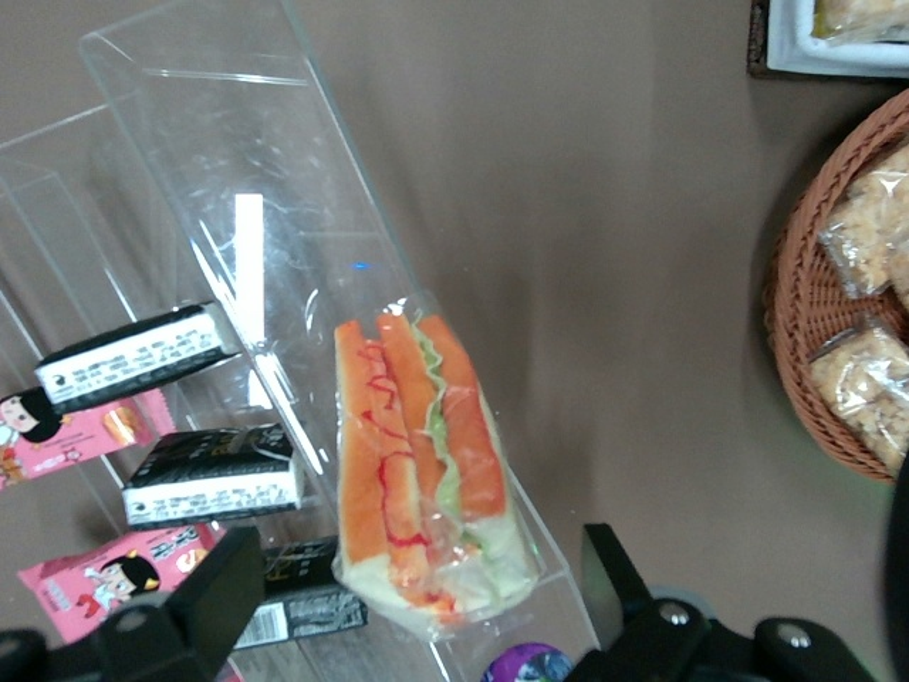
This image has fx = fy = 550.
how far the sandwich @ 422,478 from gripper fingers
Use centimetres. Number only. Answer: 1.5
